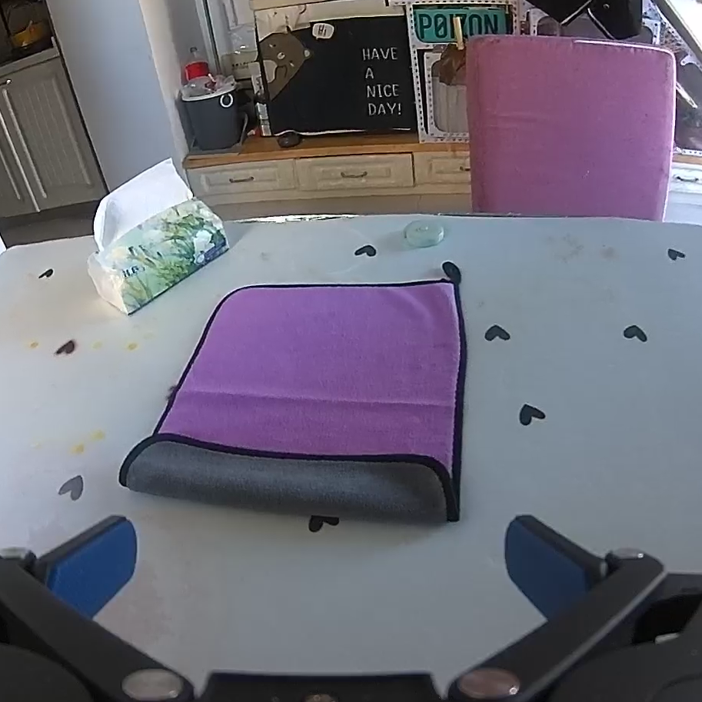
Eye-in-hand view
Would shoving the tissue pack rightward bring it closer to the middle of the picture?
Yes.
Turning the photo upside down by spinning it 180 degrees, on which side would the tissue pack appear, right or left?
Right.
